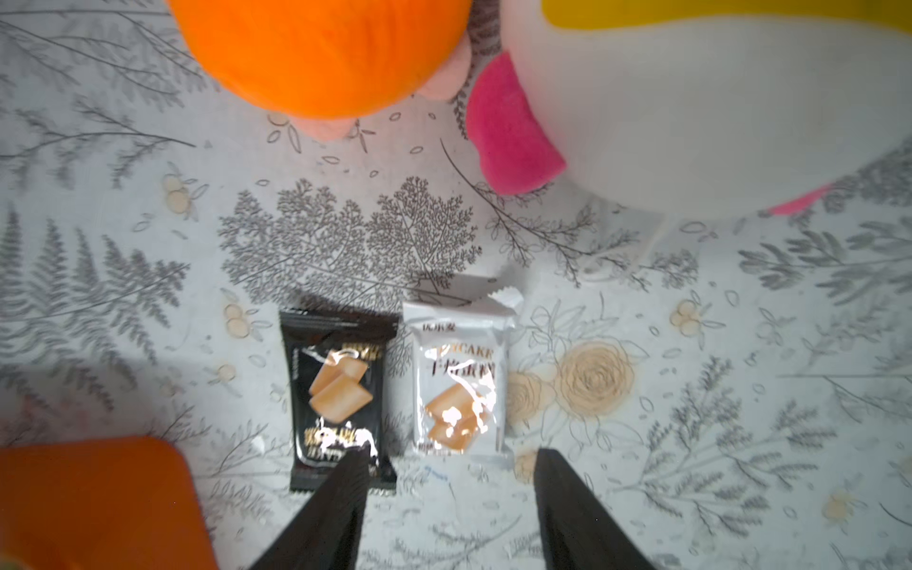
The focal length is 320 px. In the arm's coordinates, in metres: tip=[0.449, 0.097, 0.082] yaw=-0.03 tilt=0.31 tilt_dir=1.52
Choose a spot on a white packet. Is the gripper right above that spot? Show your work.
White packet: at (457, 335)
Where the gripper would land: (452, 386)
Error right in the image ~ 0.002 m
Error up in the image ~ 0.022 m
Image right, in the arm's axes = (cos(yaw), sin(yaw)) = (cos(-0.03), sin(-0.03)) = (1.000, -0.030)
Image up, in the arm's axes = (-sin(yaw), cos(yaw)) = (0.030, 1.000)
Move = error right * image right + error up * image up = 0.002 * (1.000, -0.030) + 0.022 * (0.030, 1.000) = (0.003, 0.022) m
New position = tip + move = (0.449, 0.097) + (0.003, 0.022) = (0.452, 0.119) m
Distance to move = sqrt(0.003**2 + 0.022**2) = 0.022 m
Lined up (within 0.02 m)? 0.022 >= 0.02, so no
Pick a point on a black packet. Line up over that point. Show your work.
Black packet: at (324, 337)
Where the gripper would land: (452, 386)
Error right in the image ~ -0.059 m
Error up in the image ~ 0.020 m
Image right, in the arm's axes = (cos(yaw), sin(yaw)) = (cos(-0.03), sin(-0.03)) = (1.000, -0.030)
Image up, in the arm's axes = (-sin(yaw), cos(yaw)) = (0.030, 1.000)
Move = error right * image right + error up * image up = -0.059 * (1.000, -0.030) + 0.020 * (0.030, 1.000) = (-0.058, 0.022) m
New position = tip + move = (0.449, 0.097) + (-0.058, 0.022) = (0.391, 0.119) m
Distance to move = sqrt((-0.058)**2 + 0.022**2) = 0.062 m
Lined up to begin with (within 0.02 m)? 0.062 >= 0.02, so no
